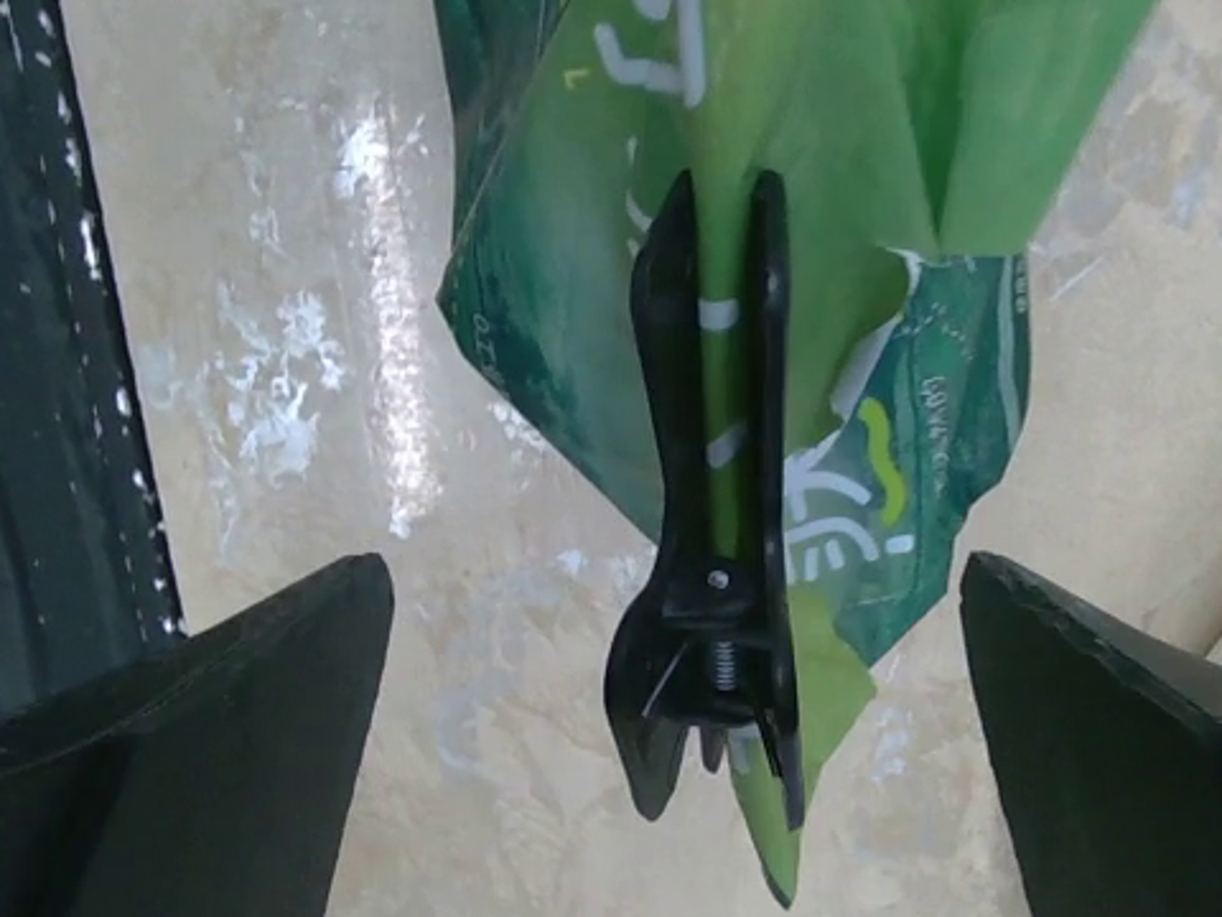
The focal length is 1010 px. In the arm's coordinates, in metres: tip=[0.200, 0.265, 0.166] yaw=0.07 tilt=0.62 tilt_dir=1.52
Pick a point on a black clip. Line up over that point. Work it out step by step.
Black clip: at (703, 663)
Spot straight below the gripper: (672, 576)
Offset right in the picture ≈ 0.002 m
Offset up in the picture ≈ 0.000 m
Picture right, in the arm's axes = (cos(yaw), sin(yaw)) = (cos(0.07), sin(0.07)) = (0.998, 0.070)
Picture up, in the arm's axes = (-sin(yaw), cos(yaw)) = (-0.070, 0.998)
Move = offset right * picture right + offset up * picture up = 0.002 * (0.998, 0.070) + 0.000 * (-0.070, 0.998) = (0.002, 0.000) m
Target = tip + move = (0.200, 0.265) + (0.002, 0.000) = (0.202, 0.265) m
Distance to move = sqrt(0.002^2 + 0.000^2) = 0.002 m
Lined up before the move (within 0.02 m)? 0.002 < 0.02, so yes
